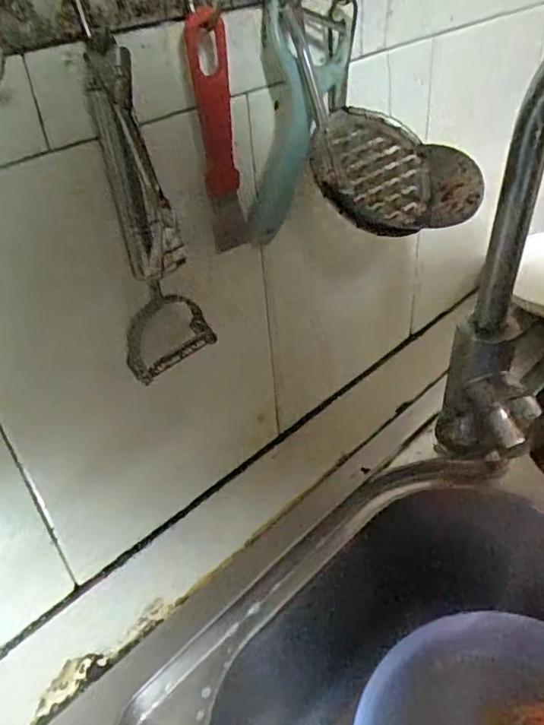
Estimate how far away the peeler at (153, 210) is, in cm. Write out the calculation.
Edges: (107, 30), (160, 375)
Actual size across the view ~ 18.2 cm
Size in pixels = sqrt((160 - 107)**2 + (375 - 30)**2) = 349 px
Focal length ~ 580 px
Distance = focal length * actual size / size in pixels = 580 * 18.2 / 349 = 30.2 cm
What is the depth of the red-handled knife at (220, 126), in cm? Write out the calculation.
Edges: (201, 6), (228, 250)
Actual size across the view ~ 13.8 cm
Size in pixels = sqrt((228 - 201)**2 + (250 - 6)**2) = 245 px
Distance = focal length * actual size / size in pixels = 580 * 13.8 / 245 = 32.7 cm
